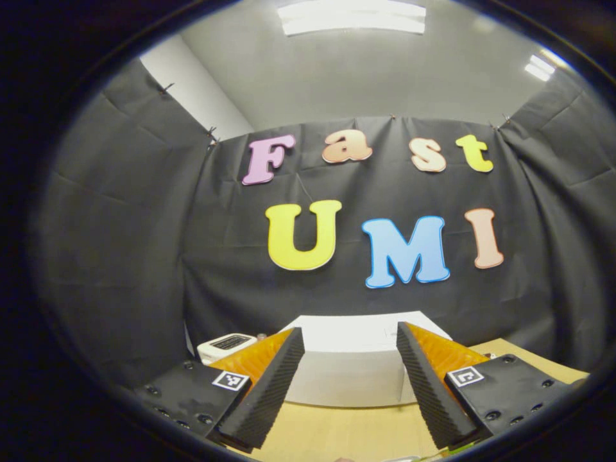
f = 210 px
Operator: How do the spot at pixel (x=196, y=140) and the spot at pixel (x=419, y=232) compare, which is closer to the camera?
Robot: spot at pixel (x=419, y=232)
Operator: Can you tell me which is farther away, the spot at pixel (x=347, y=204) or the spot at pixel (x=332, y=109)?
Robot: spot at pixel (x=332, y=109)
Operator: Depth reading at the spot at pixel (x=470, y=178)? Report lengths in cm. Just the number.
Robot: 78.7
